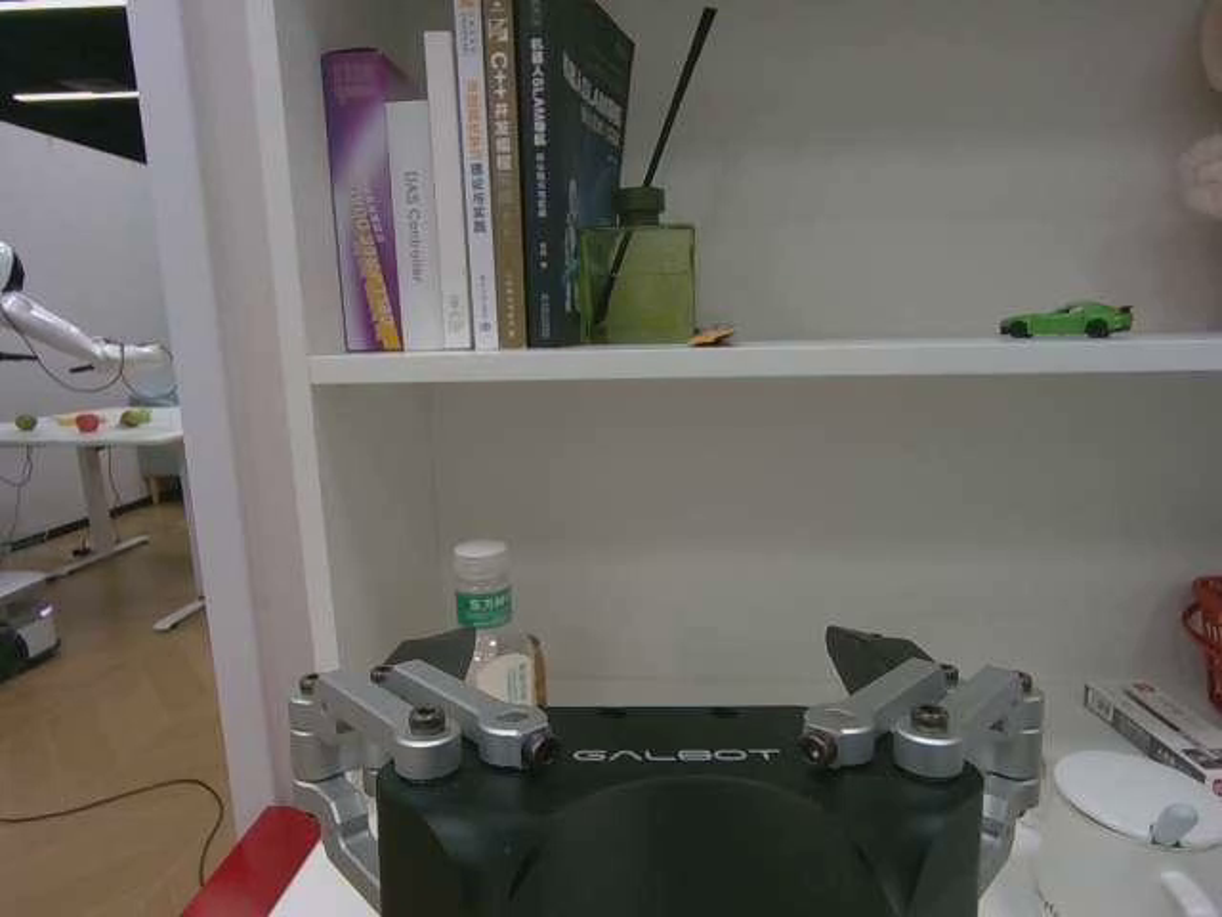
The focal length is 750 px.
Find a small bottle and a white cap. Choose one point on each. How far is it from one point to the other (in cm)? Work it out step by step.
Small bottle: pixel (652, 306), depth ≈ 57.6 cm
White cap: pixel (482, 562), depth ≈ 53.5 cm
Difference in the image plane ≈ 22.7 cm
Depth difference = 57.6 - 53.5 = 4.1 cm
Distance = sqrt(difference in the image plane^2 + depth difference^2) = sqrt(22.7^2 + 4.1^2) = 23.1 cm
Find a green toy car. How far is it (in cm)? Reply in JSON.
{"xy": [1093, 319], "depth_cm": 50.8}
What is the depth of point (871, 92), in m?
0.65
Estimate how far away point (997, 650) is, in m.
0.74
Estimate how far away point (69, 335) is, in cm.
251.6
